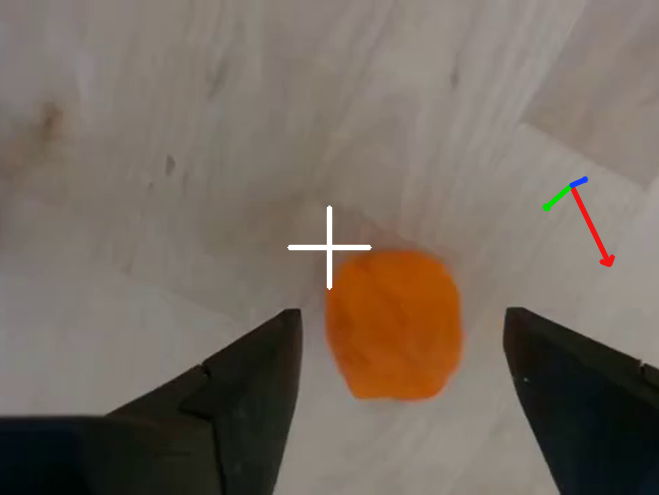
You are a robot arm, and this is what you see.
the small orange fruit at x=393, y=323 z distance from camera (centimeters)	11
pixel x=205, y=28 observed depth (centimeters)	12
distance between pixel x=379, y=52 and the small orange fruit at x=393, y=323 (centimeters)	7
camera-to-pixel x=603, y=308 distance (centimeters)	14
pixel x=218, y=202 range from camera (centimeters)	13
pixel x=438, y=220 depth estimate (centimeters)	13
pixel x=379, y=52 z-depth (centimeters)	12
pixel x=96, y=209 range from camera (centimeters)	13
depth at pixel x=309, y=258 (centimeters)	13
